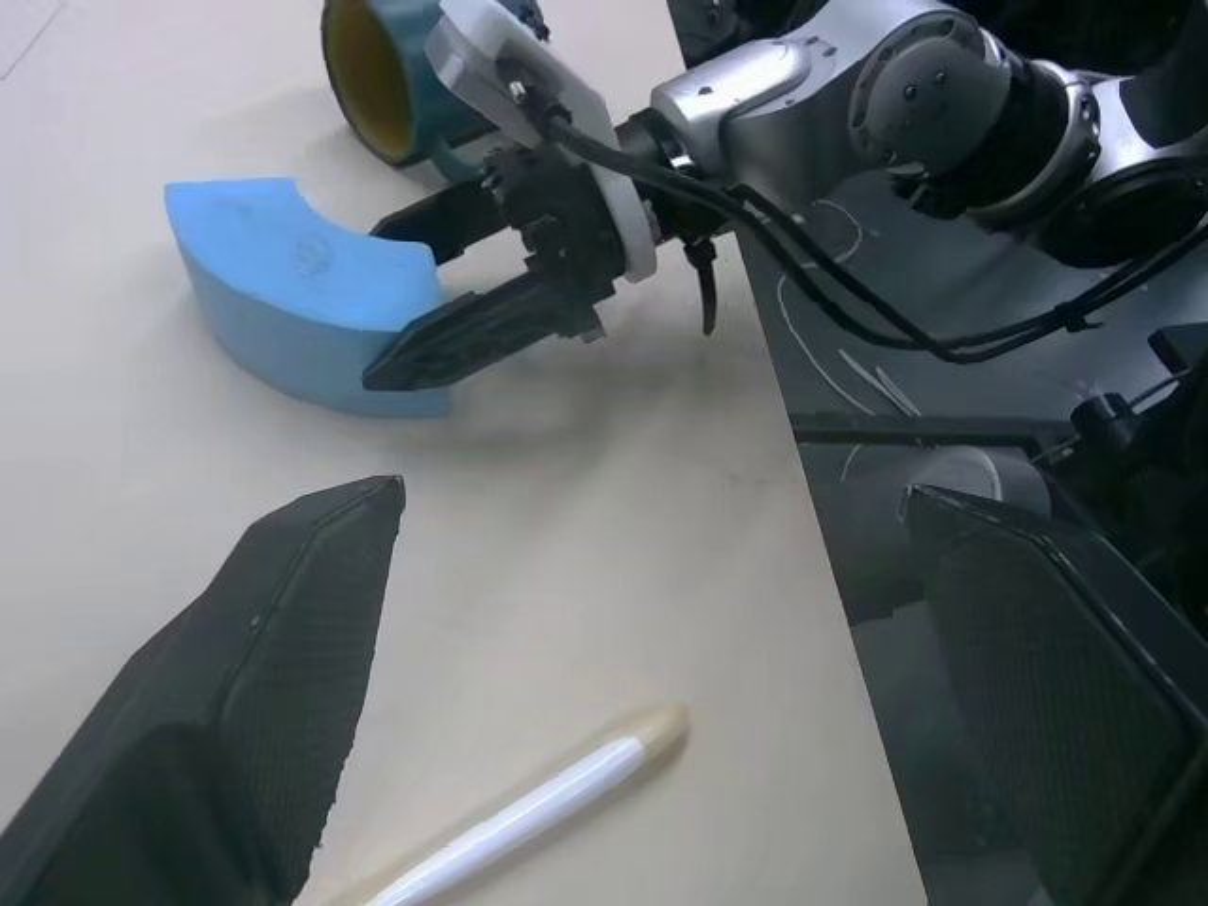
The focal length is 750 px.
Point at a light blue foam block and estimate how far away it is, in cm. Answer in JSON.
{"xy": [304, 297], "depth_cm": 26.0}
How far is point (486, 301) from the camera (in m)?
0.259
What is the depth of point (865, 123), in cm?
26.7
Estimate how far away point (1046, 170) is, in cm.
29.0
